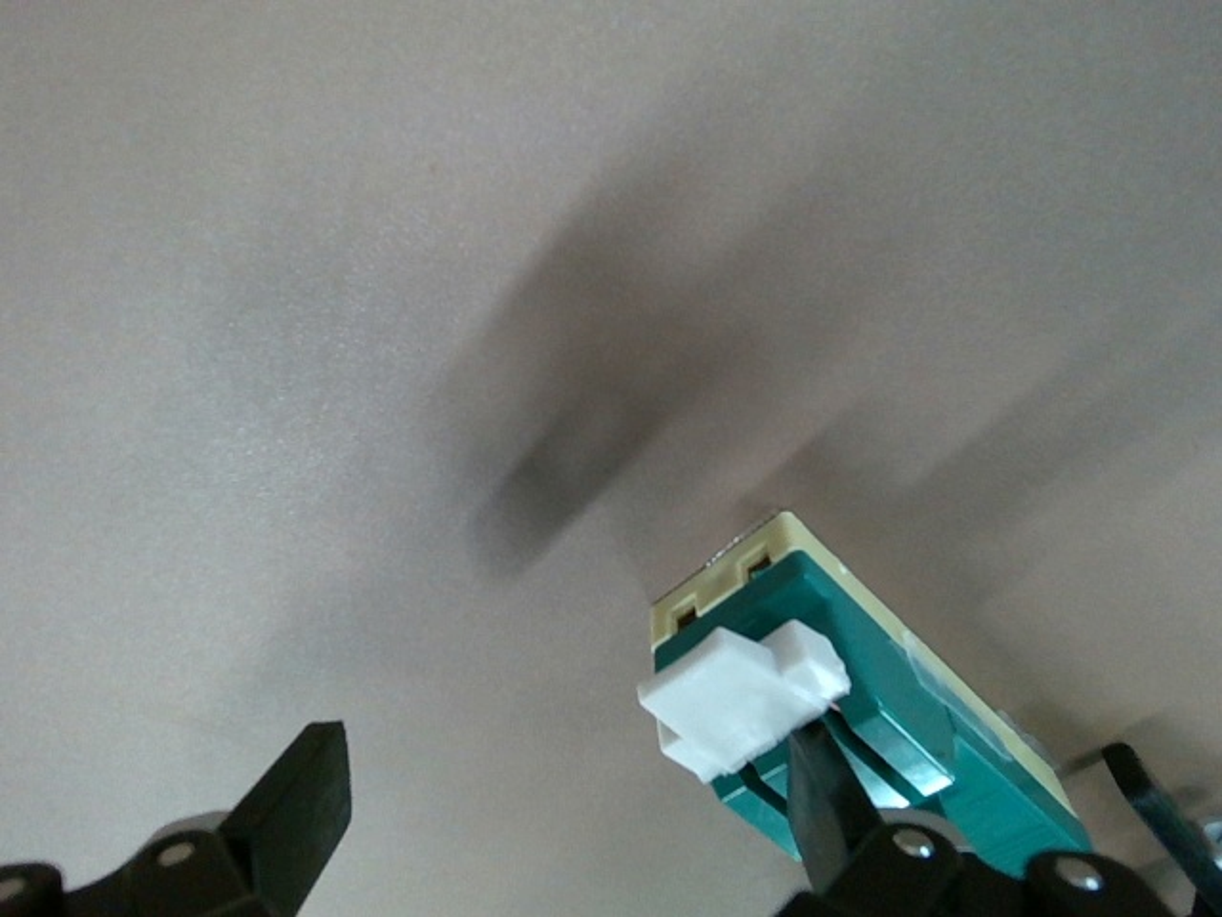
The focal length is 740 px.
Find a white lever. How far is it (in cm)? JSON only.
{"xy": [747, 692], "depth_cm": 13.6}
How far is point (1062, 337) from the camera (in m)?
0.15
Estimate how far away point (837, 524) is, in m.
0.17
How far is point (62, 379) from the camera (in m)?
0.16
